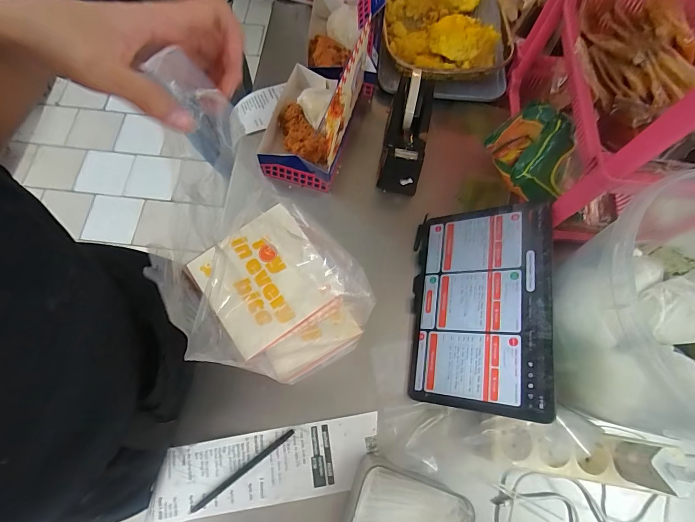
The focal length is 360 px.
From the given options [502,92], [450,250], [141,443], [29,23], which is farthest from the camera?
[502,92]

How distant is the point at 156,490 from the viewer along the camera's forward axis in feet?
1.325

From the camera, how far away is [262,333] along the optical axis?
1.034ft

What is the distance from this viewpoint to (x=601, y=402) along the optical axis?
38.5cm

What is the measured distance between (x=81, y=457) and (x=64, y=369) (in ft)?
0.225

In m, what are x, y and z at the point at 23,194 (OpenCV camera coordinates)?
(-0.203, -0.042, 0.224)

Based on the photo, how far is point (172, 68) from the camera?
0.701ft

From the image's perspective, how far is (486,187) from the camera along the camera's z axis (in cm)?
56.4

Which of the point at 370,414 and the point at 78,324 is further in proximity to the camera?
the point at 370,414

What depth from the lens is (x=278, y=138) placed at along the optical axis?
0.572 m

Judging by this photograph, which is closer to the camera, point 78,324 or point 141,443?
point 78,324

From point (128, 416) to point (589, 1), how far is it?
671 millimetres

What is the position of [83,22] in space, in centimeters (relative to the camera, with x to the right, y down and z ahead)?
(-14.9, -13.5, 20.3)

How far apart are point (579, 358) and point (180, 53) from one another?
0.460m

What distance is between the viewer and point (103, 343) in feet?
0.901

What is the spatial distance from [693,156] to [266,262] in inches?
18.14

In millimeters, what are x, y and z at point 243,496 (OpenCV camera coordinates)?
(-120, 271, 414)

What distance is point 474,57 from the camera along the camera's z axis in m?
0.571

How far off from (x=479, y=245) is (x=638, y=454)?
0.929 ft

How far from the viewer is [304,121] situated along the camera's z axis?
0.536 metres

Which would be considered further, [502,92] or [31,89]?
[502,92]

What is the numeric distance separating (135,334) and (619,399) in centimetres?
47.2

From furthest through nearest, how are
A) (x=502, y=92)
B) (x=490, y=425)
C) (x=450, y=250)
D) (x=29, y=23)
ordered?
1. (x=502, y=92)
2. (x=450, y=250)
3. (x=490, y=425)
4. (x=29, y=23)
